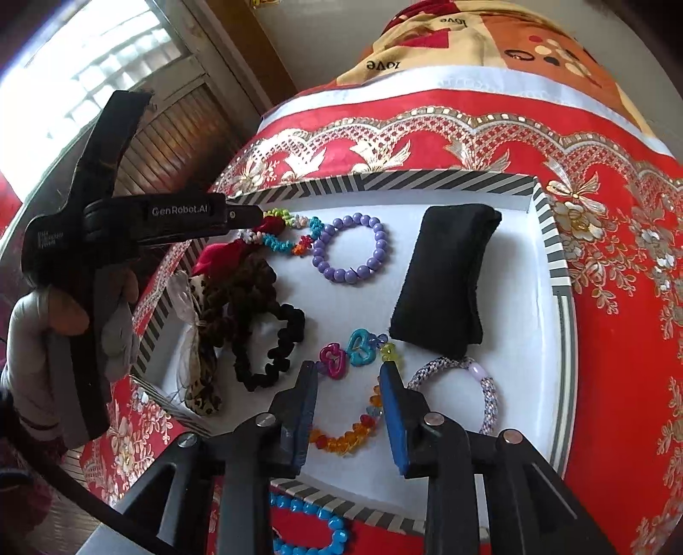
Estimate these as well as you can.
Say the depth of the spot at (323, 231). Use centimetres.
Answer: 22 centimetres
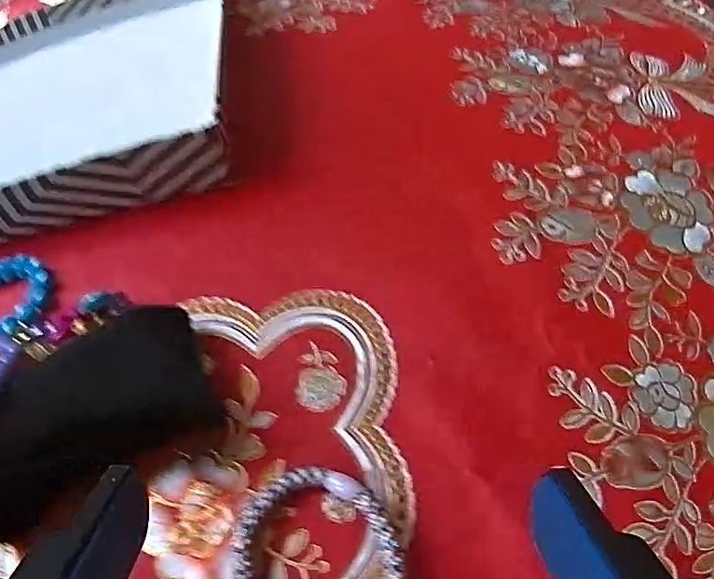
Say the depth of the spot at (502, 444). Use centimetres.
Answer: 18 centimetres
